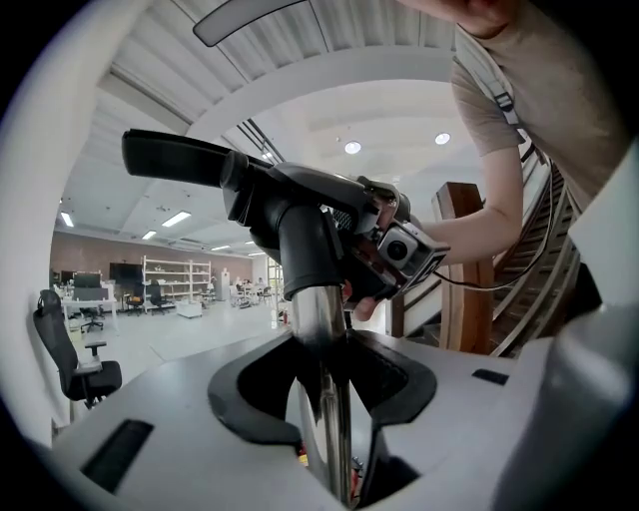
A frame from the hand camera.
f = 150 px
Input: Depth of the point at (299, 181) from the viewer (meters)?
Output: ~0.093 m
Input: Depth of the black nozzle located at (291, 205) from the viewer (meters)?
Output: ~0.101 m
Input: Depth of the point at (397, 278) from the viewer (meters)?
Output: ~0.129 m
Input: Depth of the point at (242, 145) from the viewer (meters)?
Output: ~1.621 m
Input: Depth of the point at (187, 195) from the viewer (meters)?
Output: ~2.308 m
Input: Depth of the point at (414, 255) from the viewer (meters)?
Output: ~0.114 m
